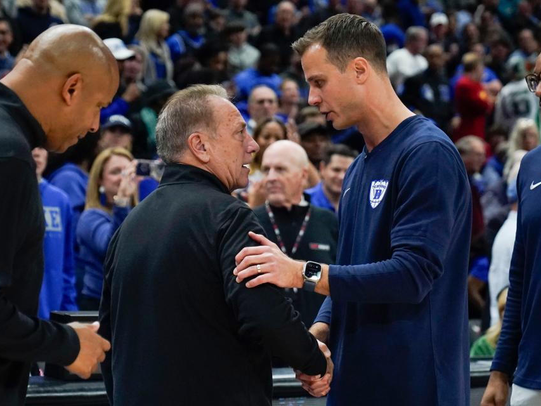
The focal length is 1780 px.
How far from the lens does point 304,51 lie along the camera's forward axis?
6.37m

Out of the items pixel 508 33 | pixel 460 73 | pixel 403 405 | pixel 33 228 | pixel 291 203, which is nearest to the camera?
pixel 33 228

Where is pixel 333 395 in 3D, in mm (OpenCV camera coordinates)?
(223, 678, 6257)

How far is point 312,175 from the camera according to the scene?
1570 centimetres

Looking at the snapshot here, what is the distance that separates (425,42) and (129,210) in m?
15.5

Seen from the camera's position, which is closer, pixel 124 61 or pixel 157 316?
pixel 157 316

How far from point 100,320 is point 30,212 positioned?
4.82ft

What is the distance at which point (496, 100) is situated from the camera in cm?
2706

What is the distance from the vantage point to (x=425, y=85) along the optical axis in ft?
81.6

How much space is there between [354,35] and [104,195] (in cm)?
650

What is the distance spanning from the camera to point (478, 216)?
698 inches

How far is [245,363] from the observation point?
5.63m

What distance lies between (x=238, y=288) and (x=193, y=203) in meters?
0.43

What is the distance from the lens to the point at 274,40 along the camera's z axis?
25.8 metres

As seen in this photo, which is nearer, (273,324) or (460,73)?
(273,324)

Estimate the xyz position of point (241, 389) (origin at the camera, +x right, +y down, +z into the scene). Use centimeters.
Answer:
(-9, 58, 557)

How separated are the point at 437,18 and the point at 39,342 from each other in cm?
2640

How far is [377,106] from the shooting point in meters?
6.29

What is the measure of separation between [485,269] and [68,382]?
29.6 feet

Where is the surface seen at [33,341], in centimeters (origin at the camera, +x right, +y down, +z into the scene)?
(-64, 38, 481)

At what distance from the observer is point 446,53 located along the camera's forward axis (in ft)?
100

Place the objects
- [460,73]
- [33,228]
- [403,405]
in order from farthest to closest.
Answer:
1. [460,73]
2. [403,405]
3. [33,228]
